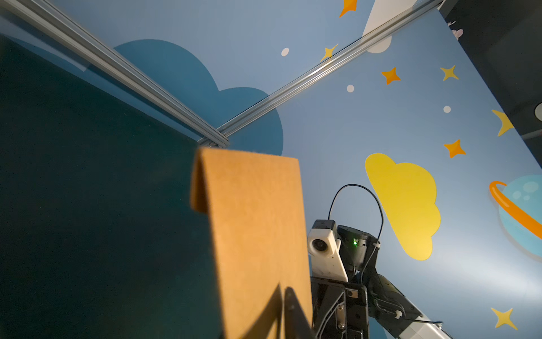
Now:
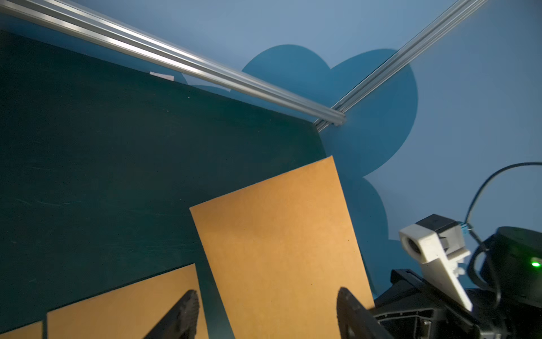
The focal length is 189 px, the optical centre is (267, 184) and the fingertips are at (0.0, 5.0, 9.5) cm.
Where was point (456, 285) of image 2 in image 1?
[342, 267]
